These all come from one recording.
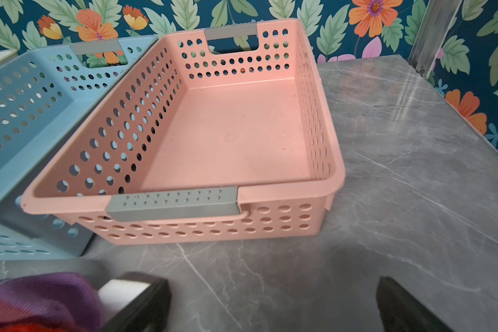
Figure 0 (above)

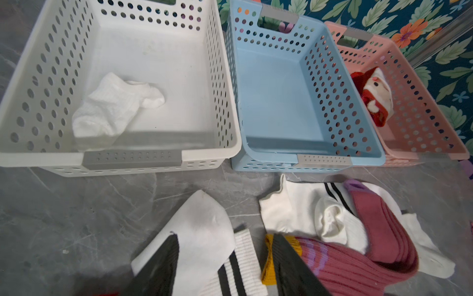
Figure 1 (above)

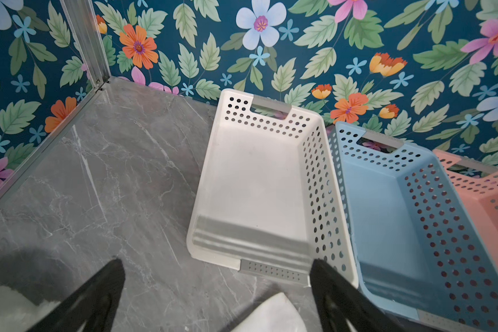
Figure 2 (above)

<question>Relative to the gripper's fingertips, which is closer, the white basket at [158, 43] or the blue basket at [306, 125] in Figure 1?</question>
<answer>the blue basket</answer>
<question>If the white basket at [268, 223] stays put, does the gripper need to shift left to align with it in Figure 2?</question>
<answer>nope</answer>
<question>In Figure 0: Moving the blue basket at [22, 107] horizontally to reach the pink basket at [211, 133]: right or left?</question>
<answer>right</answer>
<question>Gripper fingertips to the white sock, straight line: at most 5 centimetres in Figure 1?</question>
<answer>nope</answer>
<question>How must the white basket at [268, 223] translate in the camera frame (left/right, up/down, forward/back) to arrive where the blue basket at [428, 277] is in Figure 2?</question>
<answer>right: 27.3 centimetres; down: 8.5 centimetres; back: 0.3 centimetres</answer>
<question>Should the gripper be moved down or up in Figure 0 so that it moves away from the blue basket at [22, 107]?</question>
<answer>down</answer>
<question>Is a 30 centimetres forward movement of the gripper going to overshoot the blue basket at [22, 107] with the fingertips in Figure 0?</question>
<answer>yep</answer>
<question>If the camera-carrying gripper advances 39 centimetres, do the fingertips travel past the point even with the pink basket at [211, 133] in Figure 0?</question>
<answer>yep</answer>
